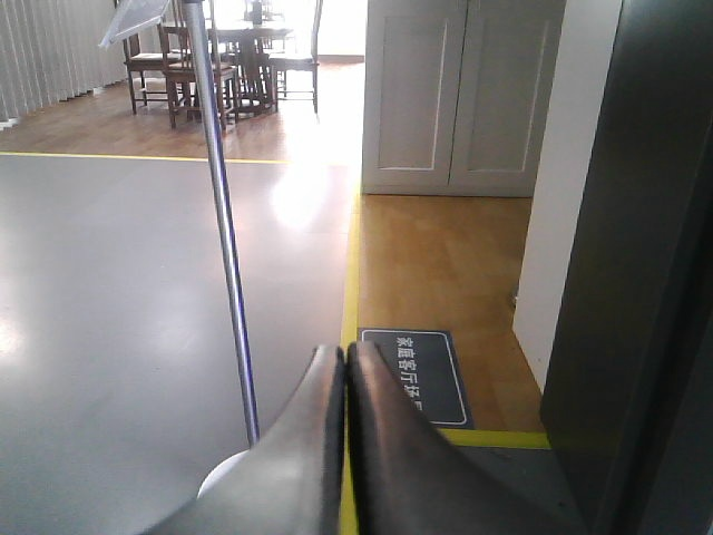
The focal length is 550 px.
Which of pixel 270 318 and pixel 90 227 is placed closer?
pixel 270 318

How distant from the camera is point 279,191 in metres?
2.982

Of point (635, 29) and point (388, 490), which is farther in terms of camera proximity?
point (635, 29)

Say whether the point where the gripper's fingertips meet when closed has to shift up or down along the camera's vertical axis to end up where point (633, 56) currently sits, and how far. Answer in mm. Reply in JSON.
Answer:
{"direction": "up", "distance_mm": 356}

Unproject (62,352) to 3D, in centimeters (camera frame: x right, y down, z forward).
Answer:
(-84.1, 32.7, 165.8)

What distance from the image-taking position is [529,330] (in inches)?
63.95

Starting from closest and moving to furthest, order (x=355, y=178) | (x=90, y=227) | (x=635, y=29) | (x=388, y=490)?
(x=388, y=490)
(x=635, y=29)
(x=90, y=227)
(x=355, y=178)

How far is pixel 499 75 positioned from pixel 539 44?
22.0cm

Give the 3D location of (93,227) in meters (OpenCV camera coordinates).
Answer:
(-1.139, -0.072, 2.512)

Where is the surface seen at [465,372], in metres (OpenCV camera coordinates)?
(0.351, 0.372, 1.581)

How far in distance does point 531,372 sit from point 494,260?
2.343 feet

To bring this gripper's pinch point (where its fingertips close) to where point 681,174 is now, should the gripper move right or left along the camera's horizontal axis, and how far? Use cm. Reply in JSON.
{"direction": "right", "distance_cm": 49.0}

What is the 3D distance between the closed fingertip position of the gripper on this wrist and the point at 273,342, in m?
1.622

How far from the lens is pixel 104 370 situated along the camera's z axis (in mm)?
1585

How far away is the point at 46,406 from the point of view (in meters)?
1.453

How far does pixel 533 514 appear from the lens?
0.059m

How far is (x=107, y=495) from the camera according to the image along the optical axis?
1.198 m

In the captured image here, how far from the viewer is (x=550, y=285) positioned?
57.45 inches

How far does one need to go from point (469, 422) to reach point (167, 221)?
174.4 cm

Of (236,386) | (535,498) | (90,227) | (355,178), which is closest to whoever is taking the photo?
(535,498)

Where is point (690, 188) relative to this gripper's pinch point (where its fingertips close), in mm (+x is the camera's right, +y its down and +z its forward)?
(487, -107, 654)

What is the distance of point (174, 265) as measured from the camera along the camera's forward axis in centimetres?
217.4

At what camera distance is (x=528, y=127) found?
9.106 ft

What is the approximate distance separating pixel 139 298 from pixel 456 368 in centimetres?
111.8

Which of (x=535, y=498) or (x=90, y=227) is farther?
(x=90, y=227)

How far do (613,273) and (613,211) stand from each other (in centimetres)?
11.5

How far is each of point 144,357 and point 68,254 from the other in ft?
2.837
